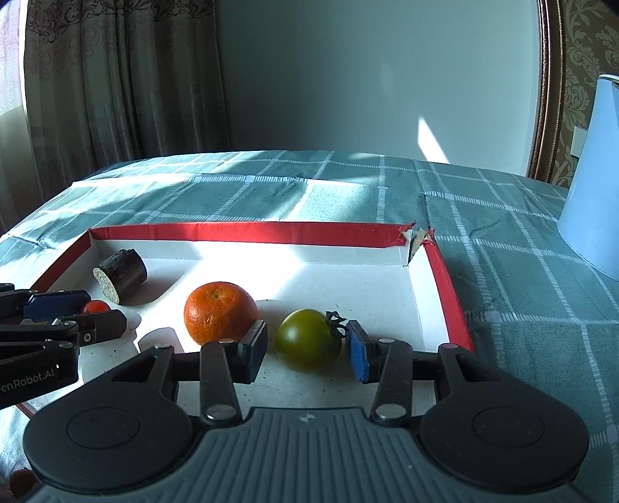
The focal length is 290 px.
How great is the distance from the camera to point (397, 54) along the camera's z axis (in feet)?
2.391

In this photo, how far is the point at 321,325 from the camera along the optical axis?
0.424ft

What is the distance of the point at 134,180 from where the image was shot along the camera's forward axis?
1.425 ft

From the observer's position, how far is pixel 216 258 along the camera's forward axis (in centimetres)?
23.4

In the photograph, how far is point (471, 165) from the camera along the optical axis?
2.624 ft

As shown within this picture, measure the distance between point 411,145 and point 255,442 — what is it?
3.259 feet

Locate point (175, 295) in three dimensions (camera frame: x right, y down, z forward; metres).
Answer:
(-0.100, 0.028, 0.203)

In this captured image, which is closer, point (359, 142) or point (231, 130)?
point (359, 142)

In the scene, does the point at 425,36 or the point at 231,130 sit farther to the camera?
the point at 231,130

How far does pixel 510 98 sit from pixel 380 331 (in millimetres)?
889

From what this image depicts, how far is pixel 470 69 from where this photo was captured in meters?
0.635

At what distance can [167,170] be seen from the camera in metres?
0.483

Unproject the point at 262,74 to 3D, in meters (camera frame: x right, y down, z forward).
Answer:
(-0.178, -0.734, 0.982)

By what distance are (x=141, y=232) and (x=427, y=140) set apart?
0.893 m

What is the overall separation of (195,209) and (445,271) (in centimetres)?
28.4

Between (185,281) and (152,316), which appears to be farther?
(185,281)

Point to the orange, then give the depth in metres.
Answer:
(220, 312), 0.150 metres

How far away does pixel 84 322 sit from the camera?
0.126 m

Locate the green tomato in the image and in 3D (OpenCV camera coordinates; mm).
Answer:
(308, 340), at (1, 37, 125)
